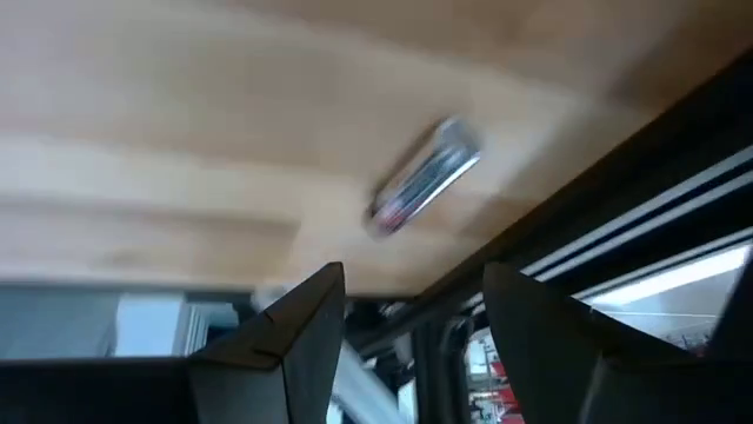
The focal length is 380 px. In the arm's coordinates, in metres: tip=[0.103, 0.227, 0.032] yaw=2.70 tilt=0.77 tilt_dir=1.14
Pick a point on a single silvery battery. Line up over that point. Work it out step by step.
Single silvery battery: pixel (424, 174)
Where the gripper would land: (416, 172)
Offset right in the picture ≈ 0.002 m
Offset up in the picture ≈ -0.001 m
Picture right, in the arm's axes = (cos(yaw), sin(yaw)) = (cos(2.70), sin(2.70)) = (-0.904, 0.427)
Picture up, in the arm's axes = (-sin(yaw), cos(yaw)) = (-0.427, -0.904)
Move = offset right × picture right + offset up × picture up = 0.002 × (-0.904, 0.427) + (-0.001) × (-0.427, -0.904) = (-0.001, 0.002) m
Target = tip + move = (0.103, 0.227) + (-0.001, 0.002) = (0.102, 0.229) m
Distance to move = √((-0.001)² + 0.002²) = 0.002 m
Lined up already (within 0.02 m)? 0.002 < 0.02, so yes
